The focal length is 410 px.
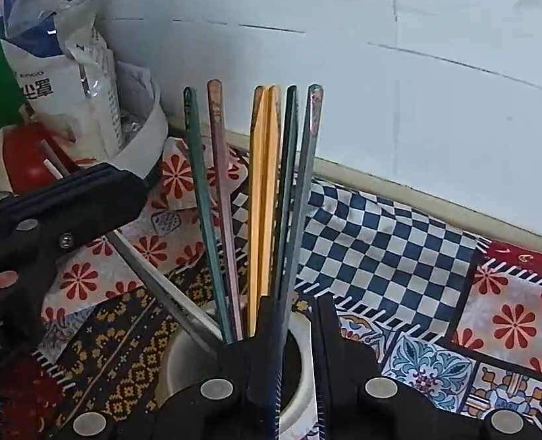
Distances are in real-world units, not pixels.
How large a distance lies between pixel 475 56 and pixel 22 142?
1.251 feet

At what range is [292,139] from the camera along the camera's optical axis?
19.4 cm

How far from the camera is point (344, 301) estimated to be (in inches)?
12.84

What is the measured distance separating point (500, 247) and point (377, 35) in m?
0.19

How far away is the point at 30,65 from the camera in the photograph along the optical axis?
253 mm

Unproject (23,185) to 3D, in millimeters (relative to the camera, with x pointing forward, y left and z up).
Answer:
(329, 233, 31)

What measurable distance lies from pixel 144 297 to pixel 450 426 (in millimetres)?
336

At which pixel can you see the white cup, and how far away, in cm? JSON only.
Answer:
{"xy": [184, 361], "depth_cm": 23.2}

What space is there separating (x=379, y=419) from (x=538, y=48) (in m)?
0.21

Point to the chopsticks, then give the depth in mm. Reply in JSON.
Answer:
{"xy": [266, 196], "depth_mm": 208}

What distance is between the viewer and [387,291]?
0.32m

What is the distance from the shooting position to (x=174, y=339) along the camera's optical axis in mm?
232

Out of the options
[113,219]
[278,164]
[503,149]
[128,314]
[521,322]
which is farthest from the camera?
[128,314]

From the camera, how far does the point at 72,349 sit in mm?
345

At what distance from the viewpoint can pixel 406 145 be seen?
29.2 cm

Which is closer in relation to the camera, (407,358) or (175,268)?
(407,358)

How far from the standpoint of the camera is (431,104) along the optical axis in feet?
0.82

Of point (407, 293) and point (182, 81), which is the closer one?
point (407, 293)

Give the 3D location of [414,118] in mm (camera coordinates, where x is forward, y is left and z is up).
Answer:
(267, -101, 71)
